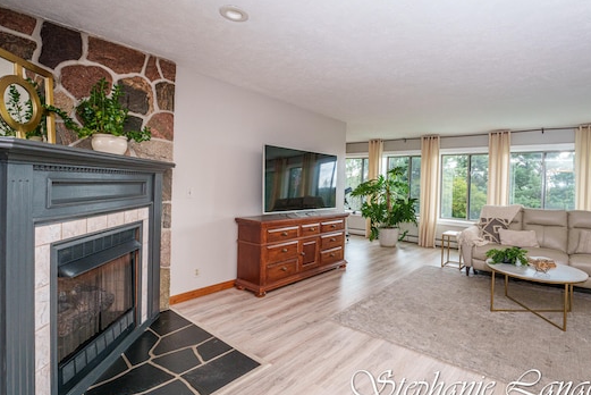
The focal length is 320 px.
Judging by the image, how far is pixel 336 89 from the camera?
3613 mm

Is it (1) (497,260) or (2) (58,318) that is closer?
(2) (58,318)

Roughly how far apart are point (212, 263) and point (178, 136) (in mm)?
1400

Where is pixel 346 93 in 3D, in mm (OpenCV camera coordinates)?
(620, -1246, 3773)

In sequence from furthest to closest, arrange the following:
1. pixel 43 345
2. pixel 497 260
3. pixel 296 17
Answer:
pixel 497 260 → pixel 296 17 → pixel 43 345

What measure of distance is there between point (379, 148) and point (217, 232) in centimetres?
494

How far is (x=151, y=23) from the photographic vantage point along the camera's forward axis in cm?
231

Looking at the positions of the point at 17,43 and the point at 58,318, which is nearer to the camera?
the point at 58,318

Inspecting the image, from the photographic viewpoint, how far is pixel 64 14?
2.26m

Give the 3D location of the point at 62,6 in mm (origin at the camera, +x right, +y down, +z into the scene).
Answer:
(-1507, -1247, 2156)

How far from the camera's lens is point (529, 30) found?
208 centimetres

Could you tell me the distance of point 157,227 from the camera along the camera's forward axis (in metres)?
2.86

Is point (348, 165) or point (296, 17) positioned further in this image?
point (348, 165)

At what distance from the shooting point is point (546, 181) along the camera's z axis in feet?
18.2

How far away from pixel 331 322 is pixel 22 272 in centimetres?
221

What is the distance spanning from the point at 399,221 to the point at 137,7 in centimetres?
581

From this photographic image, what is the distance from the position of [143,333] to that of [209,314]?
0.56 m

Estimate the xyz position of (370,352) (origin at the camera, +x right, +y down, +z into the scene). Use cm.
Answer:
(57, 117, 240)

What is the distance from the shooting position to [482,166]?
624cm

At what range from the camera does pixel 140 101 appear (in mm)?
2893

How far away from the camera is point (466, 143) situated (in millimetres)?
6197

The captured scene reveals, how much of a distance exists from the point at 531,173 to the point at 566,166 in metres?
0.53

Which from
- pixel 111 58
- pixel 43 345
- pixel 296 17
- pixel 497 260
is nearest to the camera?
pixel 43 345
